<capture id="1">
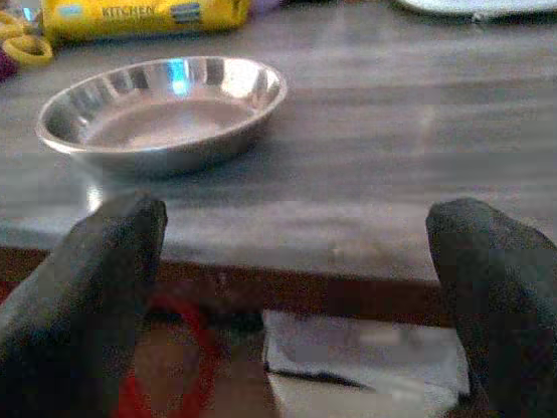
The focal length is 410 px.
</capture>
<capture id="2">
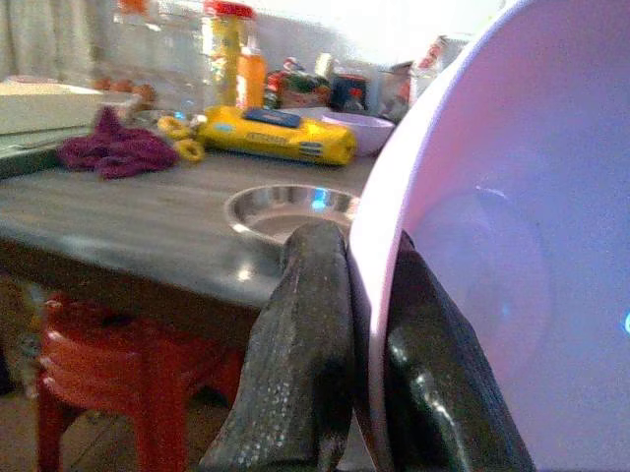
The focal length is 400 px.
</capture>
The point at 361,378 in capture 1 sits 24.3 in from the camera.
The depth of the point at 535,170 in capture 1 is 8.0 in.
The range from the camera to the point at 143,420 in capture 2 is 23.3 in.
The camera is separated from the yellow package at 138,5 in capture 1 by 18.0 in.
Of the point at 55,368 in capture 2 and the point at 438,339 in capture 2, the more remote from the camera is the point at 55,368 in capture 2.
